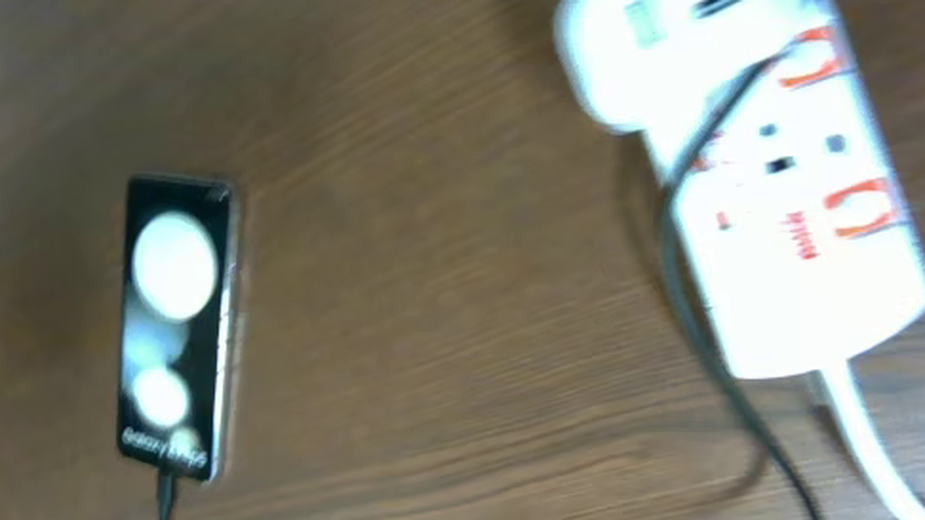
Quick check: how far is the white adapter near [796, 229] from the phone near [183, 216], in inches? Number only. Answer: 10.9
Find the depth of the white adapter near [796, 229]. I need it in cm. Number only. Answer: 21.3
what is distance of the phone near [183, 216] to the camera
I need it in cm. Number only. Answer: 32.6
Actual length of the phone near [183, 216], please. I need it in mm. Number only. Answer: 162
